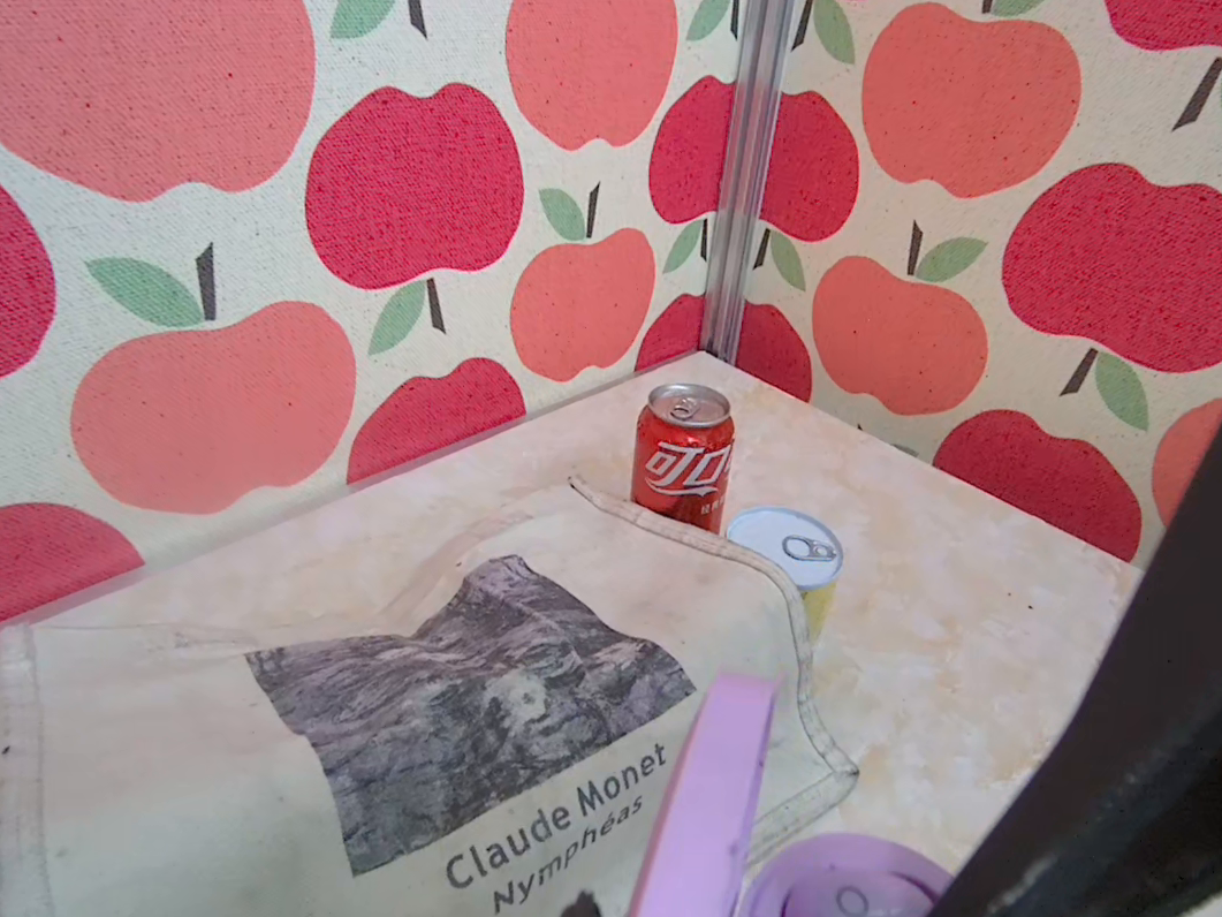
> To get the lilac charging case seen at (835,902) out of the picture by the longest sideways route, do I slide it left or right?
left
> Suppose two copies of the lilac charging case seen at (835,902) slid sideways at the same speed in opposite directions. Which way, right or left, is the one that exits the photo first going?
right
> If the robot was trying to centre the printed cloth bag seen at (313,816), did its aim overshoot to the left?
no
